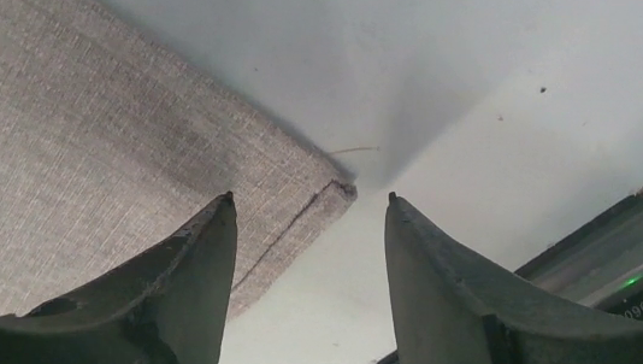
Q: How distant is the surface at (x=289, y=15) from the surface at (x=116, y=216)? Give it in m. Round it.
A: The 3D distance between the surface at (x=116, y=216) and the surface at (x=289, y=15) comes to 0.09 m.
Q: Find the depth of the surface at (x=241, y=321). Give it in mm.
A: In this image, the depth of the surface at (x=241, y=321) is roughly 198 mm.
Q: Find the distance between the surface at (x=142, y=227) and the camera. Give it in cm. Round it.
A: Seen from the camera, the surface at (x=142, y=227) lies at a depth of 17 cm.
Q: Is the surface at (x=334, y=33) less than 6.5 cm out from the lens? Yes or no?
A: No.
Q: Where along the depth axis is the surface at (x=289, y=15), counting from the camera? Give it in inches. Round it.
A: In this image, the depth of the surface at (x=289, y=15) is roughly 5 in.
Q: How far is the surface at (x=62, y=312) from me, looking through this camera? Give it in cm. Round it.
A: The estimated depth of the surface at (x=62, y=312) from the camera is 7 cm.
